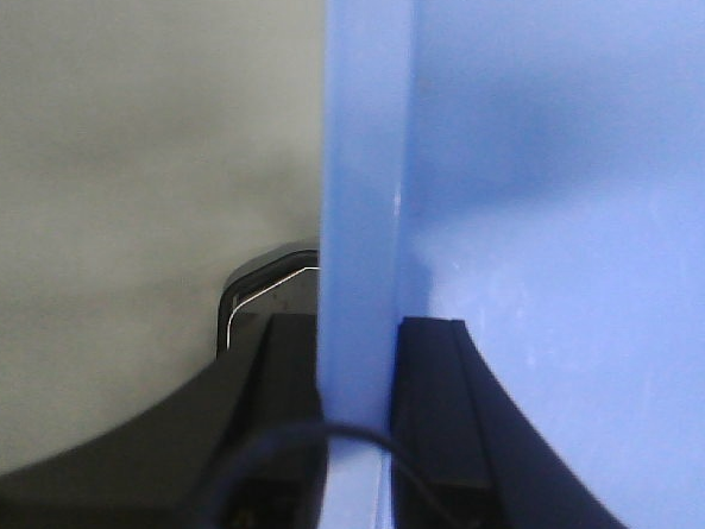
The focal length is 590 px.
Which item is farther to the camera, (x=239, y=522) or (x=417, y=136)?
(x=417, y=136)

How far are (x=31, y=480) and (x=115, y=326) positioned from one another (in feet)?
3.187

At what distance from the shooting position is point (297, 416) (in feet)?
0.279

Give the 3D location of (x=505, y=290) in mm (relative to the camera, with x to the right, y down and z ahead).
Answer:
(40, 7, 153)

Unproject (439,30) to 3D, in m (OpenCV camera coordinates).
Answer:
(0.021, -0.057, 0.141)

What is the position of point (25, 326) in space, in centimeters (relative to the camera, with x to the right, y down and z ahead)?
(-52.2, 9.8, 94.7)

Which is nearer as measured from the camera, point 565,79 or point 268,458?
point 268,458

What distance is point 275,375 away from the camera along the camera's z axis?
0.093 metres

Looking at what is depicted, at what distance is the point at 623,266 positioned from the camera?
0.151 meters

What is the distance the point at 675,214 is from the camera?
14.9 centimetres

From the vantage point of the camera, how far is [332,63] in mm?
86

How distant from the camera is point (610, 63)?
140 millimetres

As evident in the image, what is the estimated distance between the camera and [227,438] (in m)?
0.073

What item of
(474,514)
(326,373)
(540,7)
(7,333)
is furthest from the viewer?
(7,333)

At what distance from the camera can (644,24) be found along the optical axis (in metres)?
0.140

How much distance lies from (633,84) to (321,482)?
0.387 feet

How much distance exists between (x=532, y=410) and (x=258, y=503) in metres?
0.110

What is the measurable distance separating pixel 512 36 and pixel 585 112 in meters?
0.025

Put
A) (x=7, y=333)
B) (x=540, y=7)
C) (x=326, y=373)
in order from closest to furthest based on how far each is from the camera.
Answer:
1. (x=326, y=373)
2. (x=540, y=7)
3. (x=7, y=333)

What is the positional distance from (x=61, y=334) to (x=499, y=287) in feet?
3.131

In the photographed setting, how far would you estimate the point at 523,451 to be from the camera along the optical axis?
0.076m

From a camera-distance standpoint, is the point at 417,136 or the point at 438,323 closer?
the point at 438,323

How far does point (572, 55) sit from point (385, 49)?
7.3 cm
